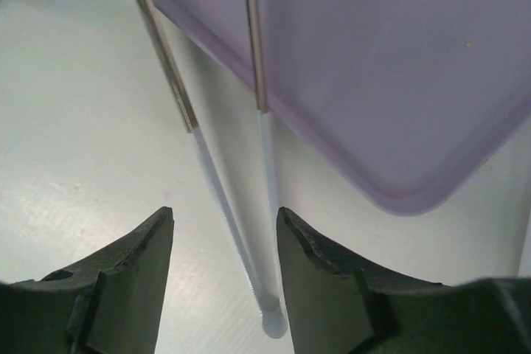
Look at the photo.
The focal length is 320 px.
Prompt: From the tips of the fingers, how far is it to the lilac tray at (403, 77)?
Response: 0.139 m away.

